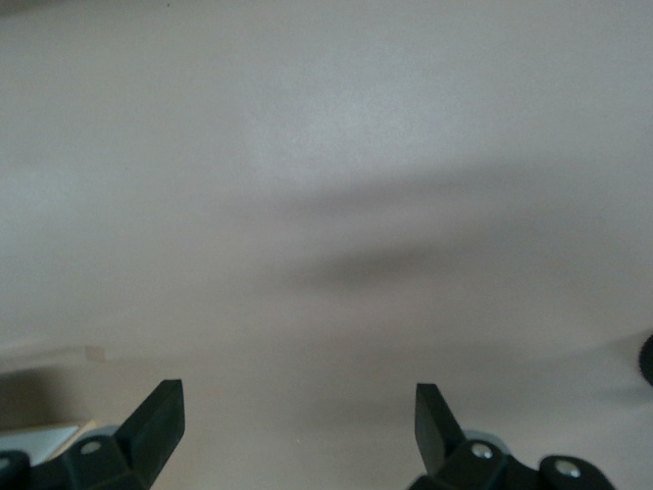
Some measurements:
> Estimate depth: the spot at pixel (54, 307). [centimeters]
about 52.8 cm
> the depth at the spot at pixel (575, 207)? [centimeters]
about 43.6 cm
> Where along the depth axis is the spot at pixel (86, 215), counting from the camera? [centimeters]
about 49.4 cm
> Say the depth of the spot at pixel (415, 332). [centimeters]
about 48.6 cm
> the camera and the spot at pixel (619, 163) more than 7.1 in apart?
yes
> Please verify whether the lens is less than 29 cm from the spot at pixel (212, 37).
no
